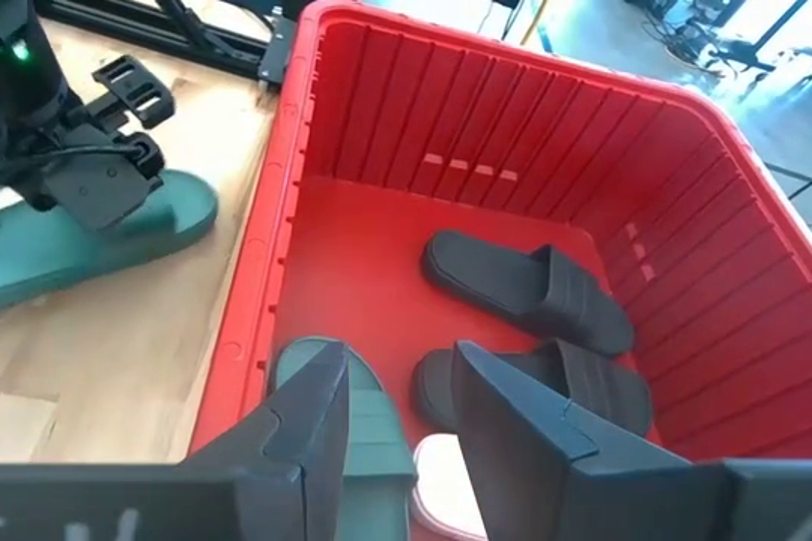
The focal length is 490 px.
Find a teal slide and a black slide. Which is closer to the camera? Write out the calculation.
Teal slide: pixel (379, 466), depth ~ 33.6 cm
Black slide: pixel (533, 287), depth ~ 51.9 cm
Compare the depths: 33.6 < 51.9
Closer to the camera: teal slide
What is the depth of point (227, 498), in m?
0.04
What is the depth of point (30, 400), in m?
0.37
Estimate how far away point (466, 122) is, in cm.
52.6
